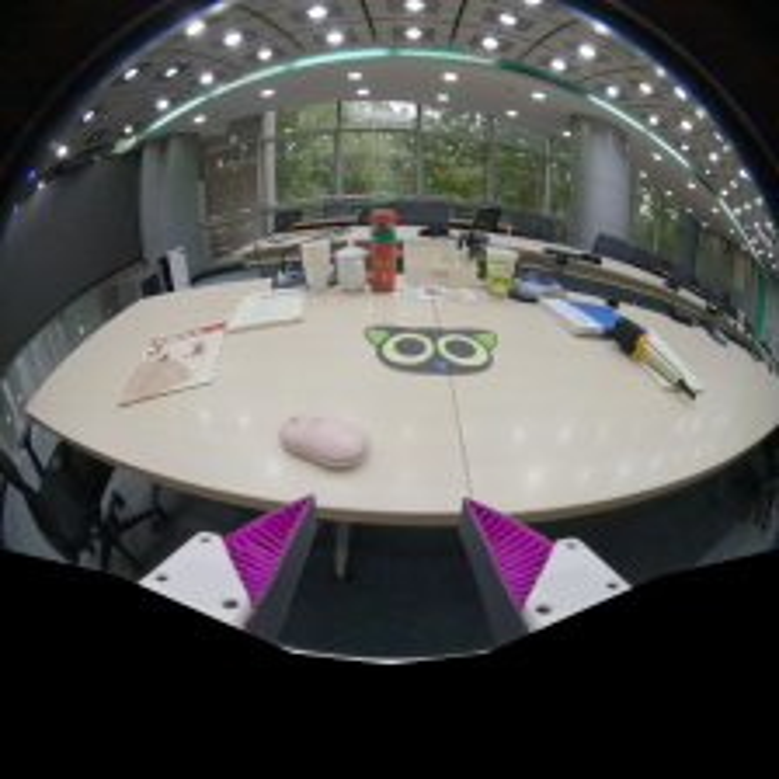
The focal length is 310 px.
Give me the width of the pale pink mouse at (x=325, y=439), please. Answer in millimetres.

around 49 millimetres

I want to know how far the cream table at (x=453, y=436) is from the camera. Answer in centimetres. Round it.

around 35 centimetres

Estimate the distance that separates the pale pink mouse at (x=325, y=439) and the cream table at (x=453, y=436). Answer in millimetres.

around 148 millimetres

